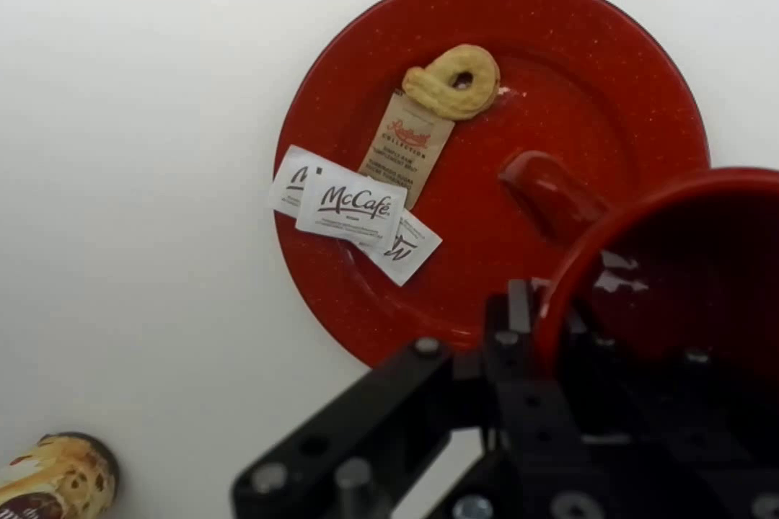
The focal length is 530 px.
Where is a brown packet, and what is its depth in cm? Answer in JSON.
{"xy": [409, 147], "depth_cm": 33.5}
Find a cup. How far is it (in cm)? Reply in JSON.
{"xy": [725, 288], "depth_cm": 17.7}
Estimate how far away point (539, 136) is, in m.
0.322
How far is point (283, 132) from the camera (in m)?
0.328
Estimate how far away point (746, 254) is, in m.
0.161
